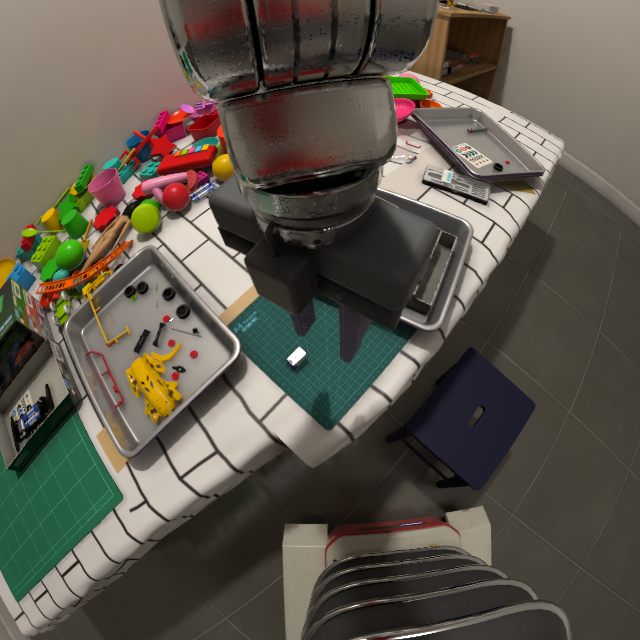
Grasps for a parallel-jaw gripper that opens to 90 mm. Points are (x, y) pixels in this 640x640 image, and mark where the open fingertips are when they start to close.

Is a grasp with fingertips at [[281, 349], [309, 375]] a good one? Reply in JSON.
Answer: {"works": true}

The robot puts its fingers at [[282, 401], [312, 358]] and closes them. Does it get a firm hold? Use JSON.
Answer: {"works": false, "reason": "slips"}

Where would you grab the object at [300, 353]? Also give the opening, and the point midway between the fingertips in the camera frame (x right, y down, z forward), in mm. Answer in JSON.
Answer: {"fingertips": [[286, 350], [307, 370]], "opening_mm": 41, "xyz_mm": [-32, 56, 435]}

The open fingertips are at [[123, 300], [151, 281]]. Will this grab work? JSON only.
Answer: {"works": true}

